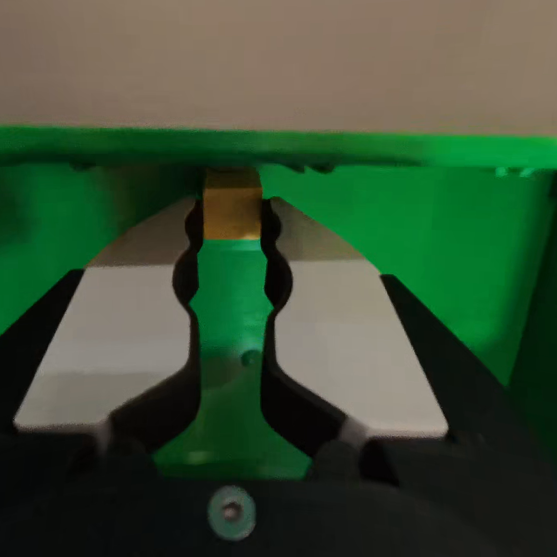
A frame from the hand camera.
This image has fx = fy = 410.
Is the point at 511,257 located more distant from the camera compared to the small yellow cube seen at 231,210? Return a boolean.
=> true
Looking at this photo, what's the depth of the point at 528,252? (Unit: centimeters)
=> 20.1cm.
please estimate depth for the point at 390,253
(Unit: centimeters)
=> It's roughly 18.7cm from the lens.
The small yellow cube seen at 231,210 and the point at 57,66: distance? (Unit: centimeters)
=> Best guess: 8.2cm.
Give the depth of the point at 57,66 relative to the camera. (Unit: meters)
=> That's 0.131m.
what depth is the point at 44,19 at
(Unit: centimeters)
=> Its depth is about 12.4cm.
